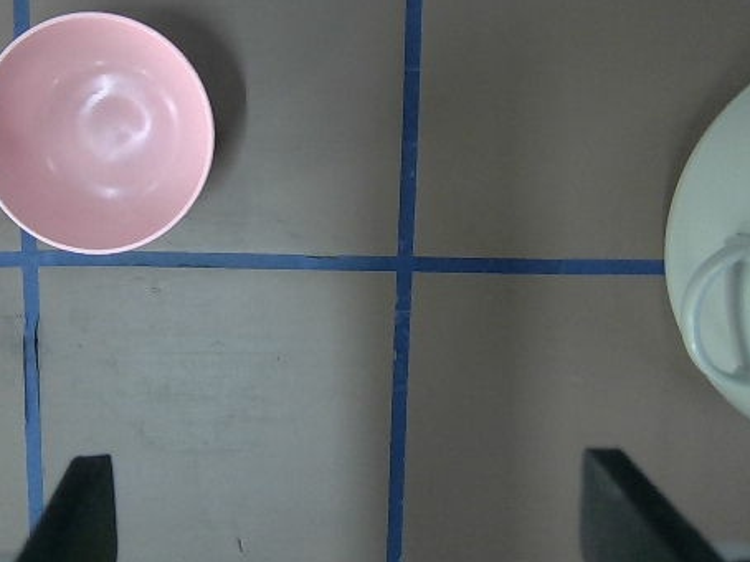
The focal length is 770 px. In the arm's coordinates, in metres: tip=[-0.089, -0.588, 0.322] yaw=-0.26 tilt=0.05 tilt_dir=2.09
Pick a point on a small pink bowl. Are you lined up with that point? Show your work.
Small pink bowl: at (91, 128)
Spot straight below the gripper: (325, 247)
Error right in the picture ≈ -0.142 m
Error up in the picture ≈ 0.079 m
Picture right, in the arm's axes = (cos(yaw), sin(yaw)) = (cos(-0.26), sin(-0.26)) = (0.966, -0.257)
Picture up, in the arm's axes = (-sin(yaw), cos(yaw)) = (0.257, 0.966)
Move = error right × picture right + error up × picture up = -0.142 × (0.966, -0.257) + 0.079 × (0.257, 0.966) = (-0.117, 0.113) m
New position = tip + move = (-0.089, -0.588) + (-0.117, 0.113) = (-0.206, -0.475) m
Length of the move = √((-0.117)² + 0.113²) = 0.163 m
Lined up (within 0.02 m)? 0.163 ≥ 0.02, so no
